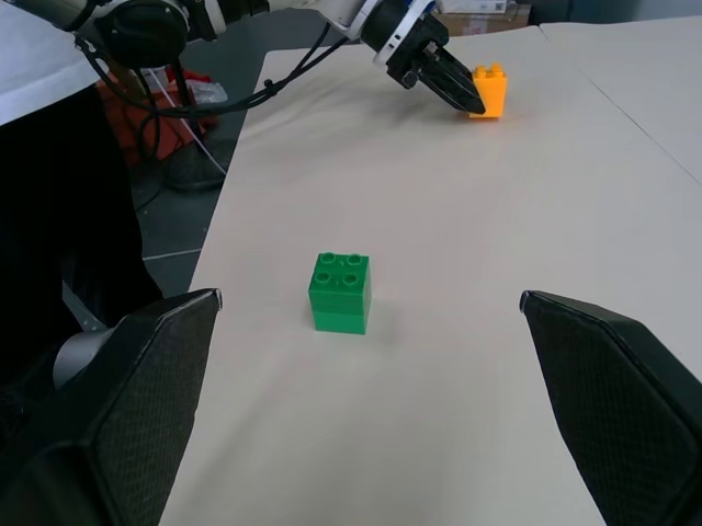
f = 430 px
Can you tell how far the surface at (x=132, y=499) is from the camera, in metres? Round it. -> 0.06
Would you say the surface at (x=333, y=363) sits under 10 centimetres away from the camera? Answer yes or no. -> no
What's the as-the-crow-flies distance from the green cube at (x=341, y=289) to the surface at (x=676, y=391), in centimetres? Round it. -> 19
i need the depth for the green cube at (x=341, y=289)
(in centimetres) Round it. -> 24
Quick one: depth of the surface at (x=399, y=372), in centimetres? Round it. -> 24
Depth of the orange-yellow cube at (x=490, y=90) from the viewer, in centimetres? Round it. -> 42
